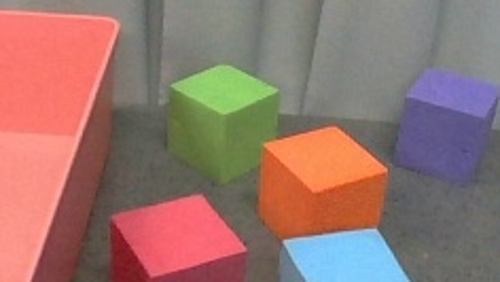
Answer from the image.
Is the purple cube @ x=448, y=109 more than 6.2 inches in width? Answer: No.
